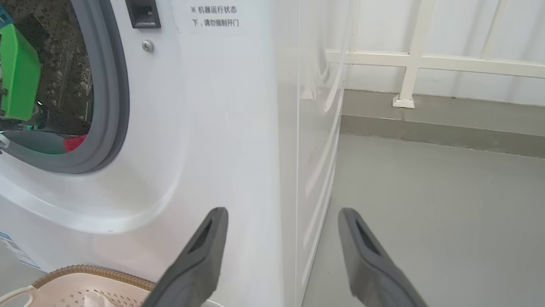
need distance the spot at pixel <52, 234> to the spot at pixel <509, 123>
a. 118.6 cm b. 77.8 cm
a
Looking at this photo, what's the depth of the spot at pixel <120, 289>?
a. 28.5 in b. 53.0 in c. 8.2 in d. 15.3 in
d
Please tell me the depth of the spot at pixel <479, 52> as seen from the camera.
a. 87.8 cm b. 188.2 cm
a
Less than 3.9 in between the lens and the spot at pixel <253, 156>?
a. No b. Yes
a
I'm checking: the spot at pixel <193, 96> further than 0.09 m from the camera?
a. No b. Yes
b
